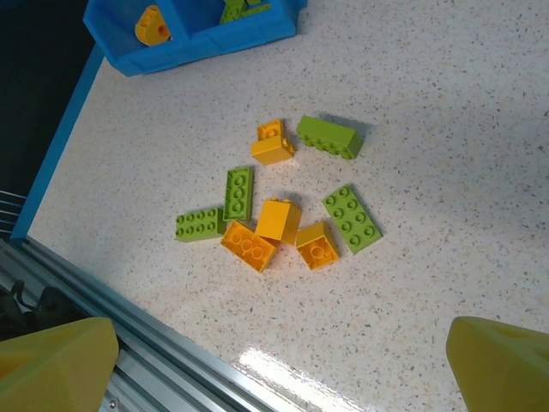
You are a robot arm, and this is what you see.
Putting the green lego near [357, 227] and the orange lego near [254, 249] in a lunchbox without changing their sideways order in the image, on which side does the orange lego near [254, 249] end up: left or right?
left
Which direction should the small green brick near [201, 225] be nudged, right or left, to bring it sideways toward the green lego near [357, 227] in the picture?
right
